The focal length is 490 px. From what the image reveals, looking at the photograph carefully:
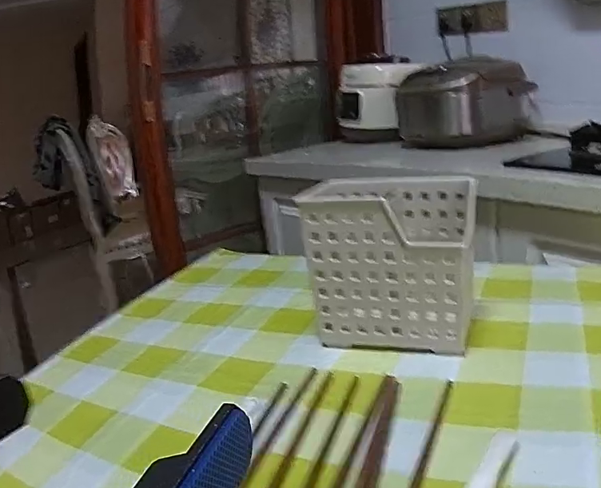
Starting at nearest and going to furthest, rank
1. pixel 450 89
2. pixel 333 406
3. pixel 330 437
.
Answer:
pixel 330 437, pixel 333 406, pixel 450 89

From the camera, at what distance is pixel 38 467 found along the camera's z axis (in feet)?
1.15

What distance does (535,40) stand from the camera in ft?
3.81

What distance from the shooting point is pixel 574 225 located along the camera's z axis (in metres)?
0.65

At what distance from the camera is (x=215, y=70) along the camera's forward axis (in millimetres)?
1432

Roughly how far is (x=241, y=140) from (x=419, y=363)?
1233 mm

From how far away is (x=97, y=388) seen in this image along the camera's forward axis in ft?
1.52

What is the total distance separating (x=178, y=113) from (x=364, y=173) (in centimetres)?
67.5

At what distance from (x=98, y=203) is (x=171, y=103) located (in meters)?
1.26

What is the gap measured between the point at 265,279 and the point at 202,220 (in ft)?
2.81

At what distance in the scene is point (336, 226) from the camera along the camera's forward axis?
427mm

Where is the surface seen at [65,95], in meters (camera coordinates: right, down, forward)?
(-2.760, -1.673, 5.021)

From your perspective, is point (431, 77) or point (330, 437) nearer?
point (330, 437)

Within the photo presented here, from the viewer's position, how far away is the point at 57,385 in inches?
18.98

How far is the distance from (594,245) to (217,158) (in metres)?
1.13

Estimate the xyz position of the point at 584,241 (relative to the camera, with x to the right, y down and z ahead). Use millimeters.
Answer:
(417, -8, 645)

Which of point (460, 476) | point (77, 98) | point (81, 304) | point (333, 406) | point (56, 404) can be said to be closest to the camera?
point (460, 476)

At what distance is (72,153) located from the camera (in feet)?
7.12

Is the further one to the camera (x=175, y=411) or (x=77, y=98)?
(x=77, y=98)

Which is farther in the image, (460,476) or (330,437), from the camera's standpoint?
(330,437)

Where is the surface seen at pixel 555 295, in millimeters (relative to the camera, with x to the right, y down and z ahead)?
(283, 57, 499)

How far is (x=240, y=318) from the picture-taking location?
0.57 metres

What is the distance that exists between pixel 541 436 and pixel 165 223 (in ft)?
4.01
